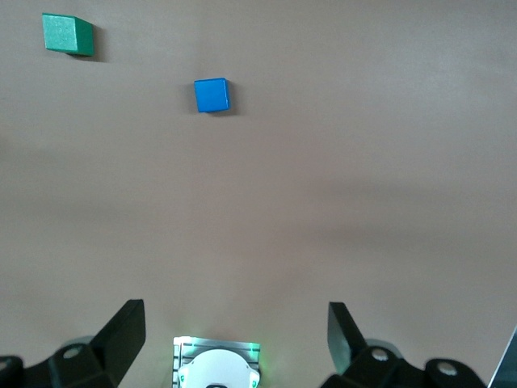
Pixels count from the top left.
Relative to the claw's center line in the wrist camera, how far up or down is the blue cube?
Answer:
up: 7.0 in
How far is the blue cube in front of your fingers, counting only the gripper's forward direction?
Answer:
approximately 14.0 in
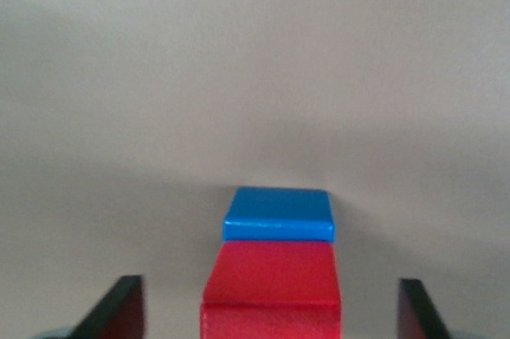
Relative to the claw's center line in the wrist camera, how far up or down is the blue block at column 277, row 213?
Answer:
up: 0.6 in
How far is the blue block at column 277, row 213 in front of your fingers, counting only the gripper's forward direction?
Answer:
approximately 1.9 in
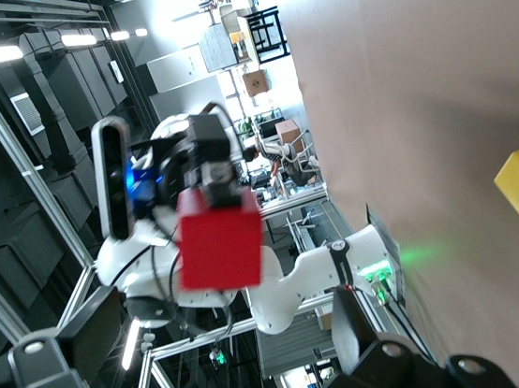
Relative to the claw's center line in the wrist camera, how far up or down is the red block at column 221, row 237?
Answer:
up: 0.1 in
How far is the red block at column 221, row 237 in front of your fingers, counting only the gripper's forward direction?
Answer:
approximately 3.0 in
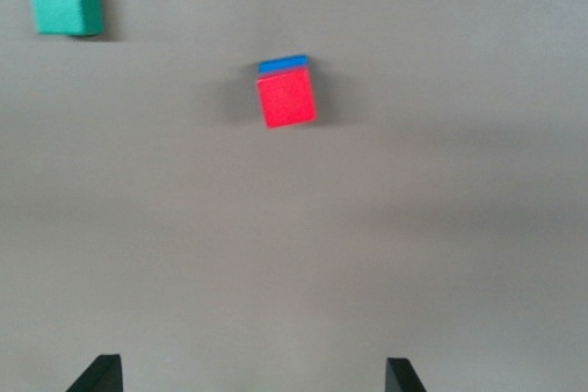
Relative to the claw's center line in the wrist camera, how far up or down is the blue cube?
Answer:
up: 6.6 in
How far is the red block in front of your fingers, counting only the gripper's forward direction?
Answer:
approximately 11.1 in
